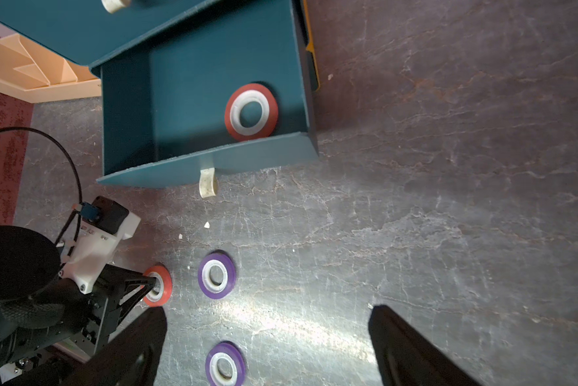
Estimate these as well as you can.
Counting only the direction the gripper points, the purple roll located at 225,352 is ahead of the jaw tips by 4.1 inches.
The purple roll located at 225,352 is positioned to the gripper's left.
